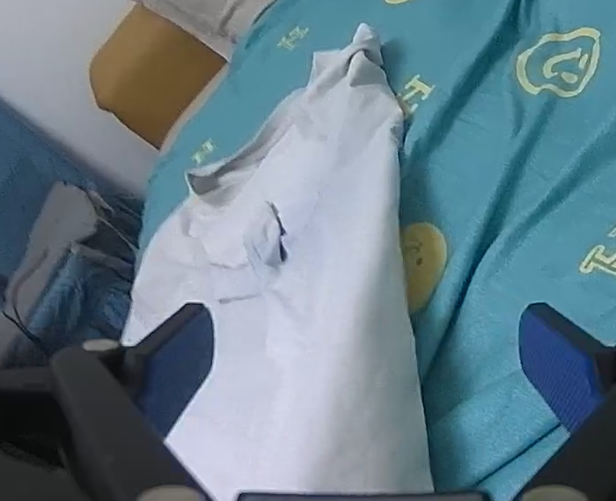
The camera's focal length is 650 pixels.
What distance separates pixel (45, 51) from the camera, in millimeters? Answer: 1280 mm
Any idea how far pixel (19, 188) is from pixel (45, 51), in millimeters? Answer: 321 mm
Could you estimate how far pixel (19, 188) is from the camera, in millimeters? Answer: 1398 mm
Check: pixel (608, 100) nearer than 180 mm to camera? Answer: no
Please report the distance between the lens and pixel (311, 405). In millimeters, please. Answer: 346 mm
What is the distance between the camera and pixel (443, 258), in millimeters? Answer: 399 mm
